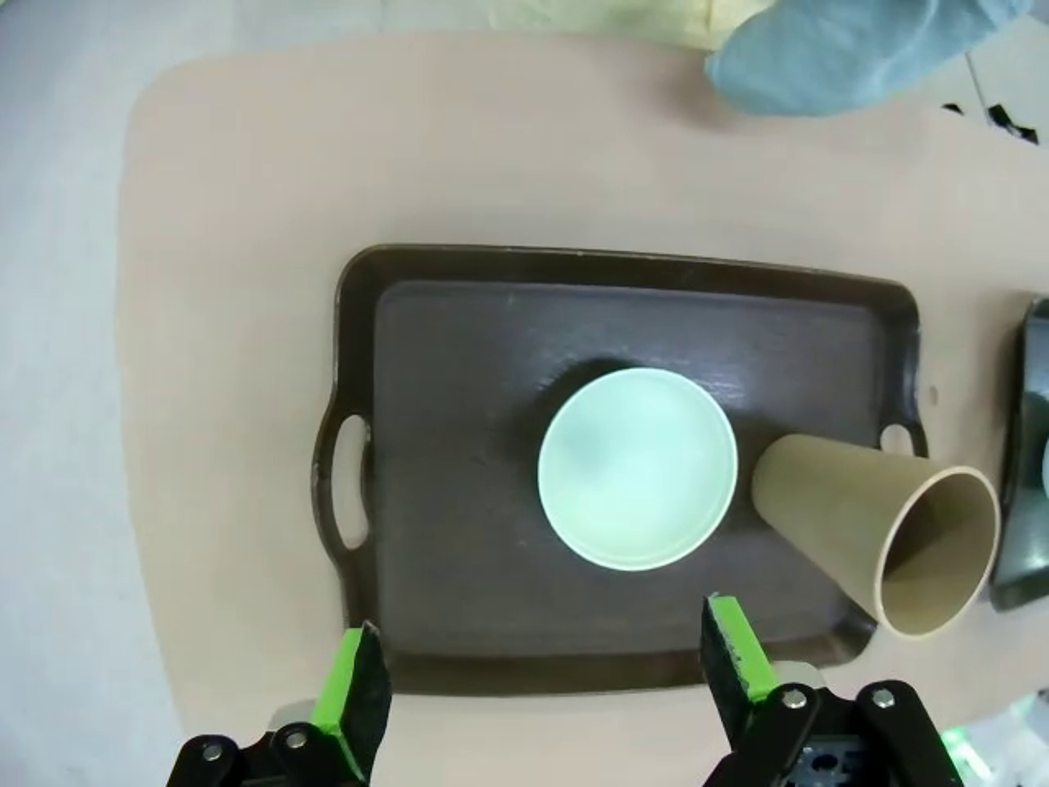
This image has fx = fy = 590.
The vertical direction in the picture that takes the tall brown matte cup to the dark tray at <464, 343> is up.
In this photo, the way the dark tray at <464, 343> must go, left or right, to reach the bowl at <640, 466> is right.
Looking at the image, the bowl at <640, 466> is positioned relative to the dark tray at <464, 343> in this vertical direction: down.
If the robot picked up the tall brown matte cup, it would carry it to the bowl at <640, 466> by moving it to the left in the frame.
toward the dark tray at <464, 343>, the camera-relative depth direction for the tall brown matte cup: farther
